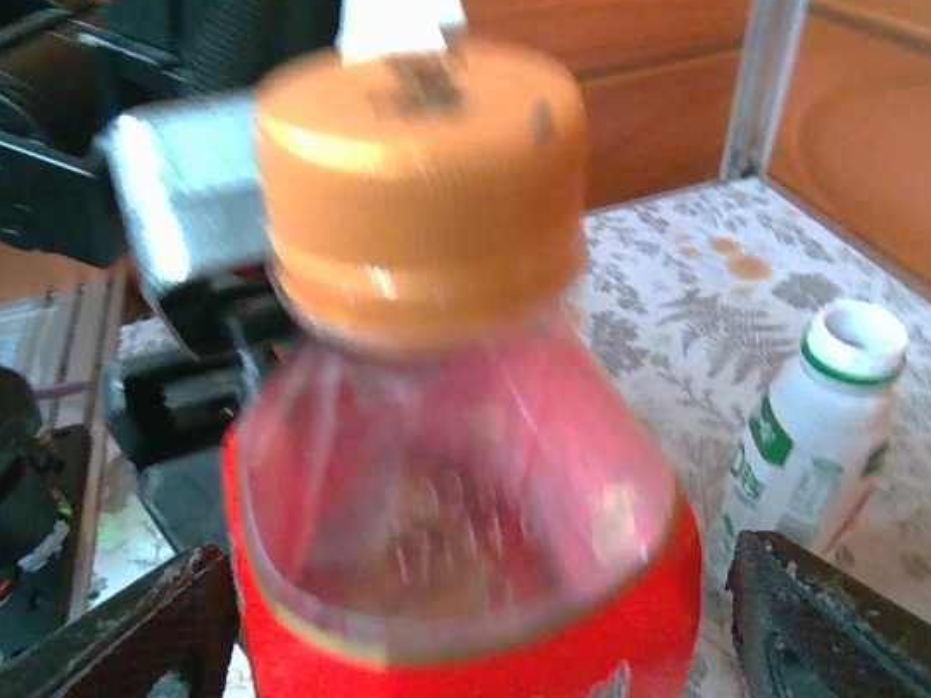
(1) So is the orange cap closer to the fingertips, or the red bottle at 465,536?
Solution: the red bottle
